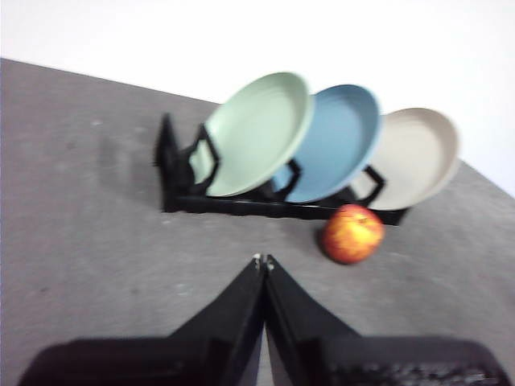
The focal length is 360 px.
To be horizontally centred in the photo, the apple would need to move left.
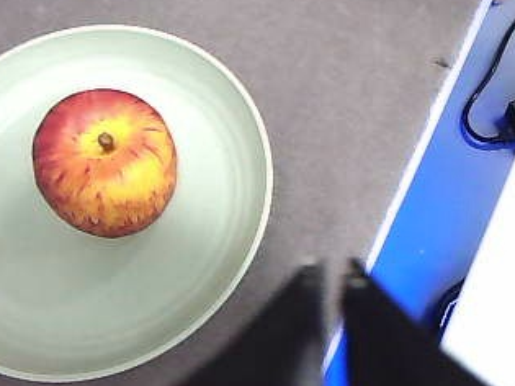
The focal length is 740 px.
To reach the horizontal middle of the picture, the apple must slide right.
